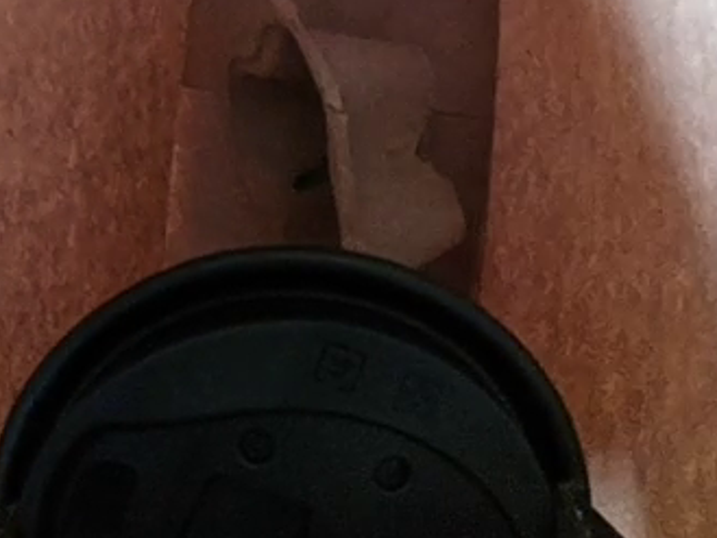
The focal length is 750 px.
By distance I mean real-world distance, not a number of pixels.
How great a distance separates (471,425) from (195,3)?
221 millimetres

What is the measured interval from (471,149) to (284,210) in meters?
0.069

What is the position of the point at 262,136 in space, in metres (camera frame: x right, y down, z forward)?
(-0.034, -0.047, 0.262)

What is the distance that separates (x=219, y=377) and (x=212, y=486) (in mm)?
12

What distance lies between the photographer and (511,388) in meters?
0.092

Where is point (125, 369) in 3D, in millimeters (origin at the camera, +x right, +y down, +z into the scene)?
(-26, 12, 81)

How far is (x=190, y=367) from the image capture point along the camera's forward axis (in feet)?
0.268

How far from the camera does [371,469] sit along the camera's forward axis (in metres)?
0.081

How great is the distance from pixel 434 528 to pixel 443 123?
0.197 metres

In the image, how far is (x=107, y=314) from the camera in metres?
0.085

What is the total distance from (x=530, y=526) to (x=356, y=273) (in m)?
0.036

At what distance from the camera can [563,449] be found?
90 mm

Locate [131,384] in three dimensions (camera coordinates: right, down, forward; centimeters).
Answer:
(-2.5, 1.3, 8.1)

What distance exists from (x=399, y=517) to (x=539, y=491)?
0.016 m

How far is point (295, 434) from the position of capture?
81 mm

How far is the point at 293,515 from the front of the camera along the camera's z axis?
8.0 cm

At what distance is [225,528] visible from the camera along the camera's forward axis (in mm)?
79

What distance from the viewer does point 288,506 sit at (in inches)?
3.15
